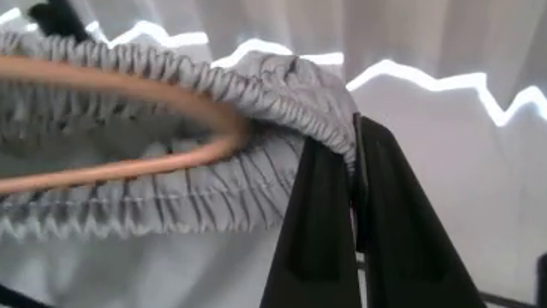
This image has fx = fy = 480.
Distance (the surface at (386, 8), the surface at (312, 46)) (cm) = 26
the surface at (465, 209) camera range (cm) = 114
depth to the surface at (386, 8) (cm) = 118
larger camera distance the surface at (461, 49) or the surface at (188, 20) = surface at (188, 20)
